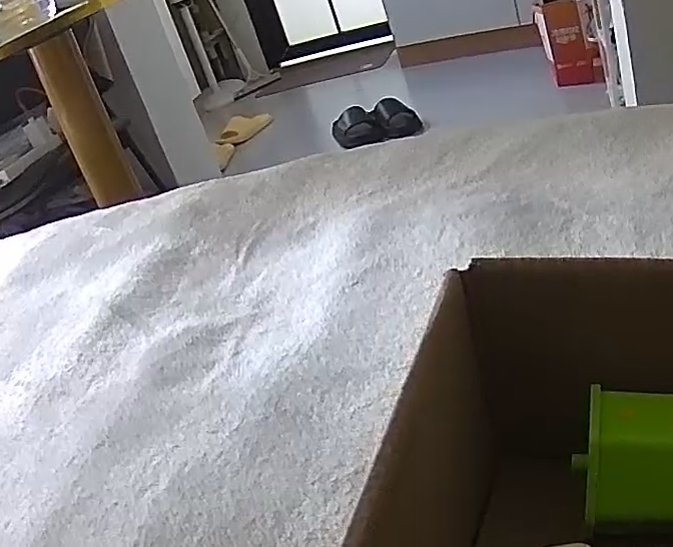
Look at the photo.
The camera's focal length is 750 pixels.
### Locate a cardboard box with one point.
[404, 460]

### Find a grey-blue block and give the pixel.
not in view

